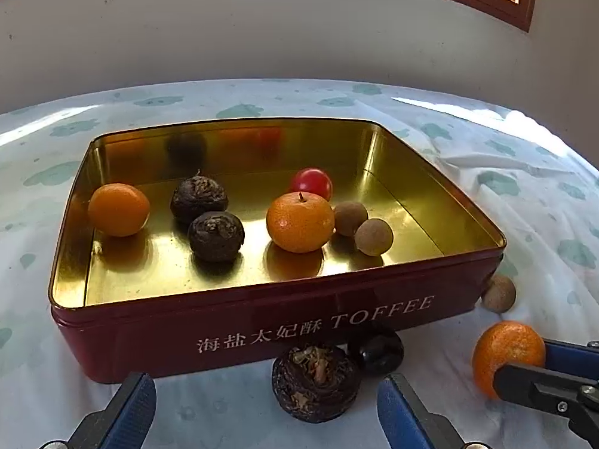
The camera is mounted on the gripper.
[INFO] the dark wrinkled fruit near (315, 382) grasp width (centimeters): 3.7
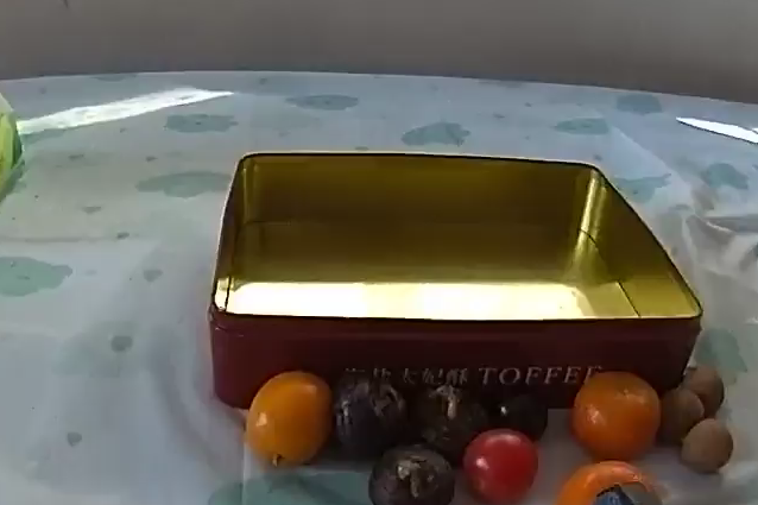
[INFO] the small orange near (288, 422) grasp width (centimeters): 3.4
